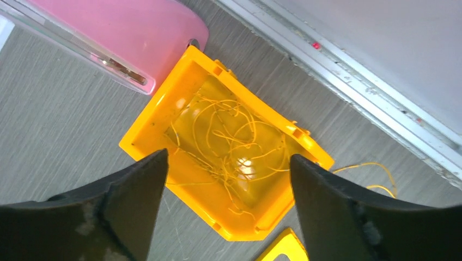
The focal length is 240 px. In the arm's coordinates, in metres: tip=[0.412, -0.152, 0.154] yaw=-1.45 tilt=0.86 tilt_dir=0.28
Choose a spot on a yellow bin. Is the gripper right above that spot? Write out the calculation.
Yellow bin: at (230, 141)
Where the gripper would land: (250, 141)
Gap right in the image ≈ -0.025 m
Gap up in the image ≈ 0.000 m
Image right, in the arm's axes = (cos(yaw), sin(yaw)) = (cos(-1.45), sin(-1.45)) = (0.121, -0.993)
Image up, in the arm's axes = (-sin(yaw), cos(yaw)) = (0.993, 0.121)
Move = gap right · image right + gap up · image up = -0.025 · (0.121, -0.993) + 0.000 · (0.993, 0.121) = (-0.003, 0.025) m
New position = tip + move = (0.412, -0.152) + (-0.003, 0.025) = (0.409, -0.127) m
Length of the move = √((-0.003)² + 0.025²) = 0.025 m
Lined up (within 0.02 m)? 0.025 ≥ 0.02, so no
